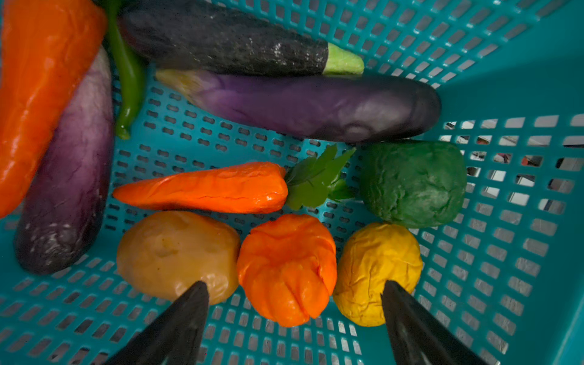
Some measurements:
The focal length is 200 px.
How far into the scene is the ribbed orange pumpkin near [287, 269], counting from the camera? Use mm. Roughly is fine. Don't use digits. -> One hundred twenty-four millimetres.
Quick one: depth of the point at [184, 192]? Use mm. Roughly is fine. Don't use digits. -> One hundred forty-nine millimetres.
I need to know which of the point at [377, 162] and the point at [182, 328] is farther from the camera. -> The point at [377, 162].
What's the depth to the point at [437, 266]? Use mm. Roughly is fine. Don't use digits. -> One hundred fifty millimetres.
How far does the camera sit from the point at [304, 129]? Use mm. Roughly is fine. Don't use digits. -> One hundred forty millimetres.
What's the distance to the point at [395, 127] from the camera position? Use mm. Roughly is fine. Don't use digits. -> One hundred thirty-seven millimetres.
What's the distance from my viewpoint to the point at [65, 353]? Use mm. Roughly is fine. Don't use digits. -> One hundred twelve millimetres.
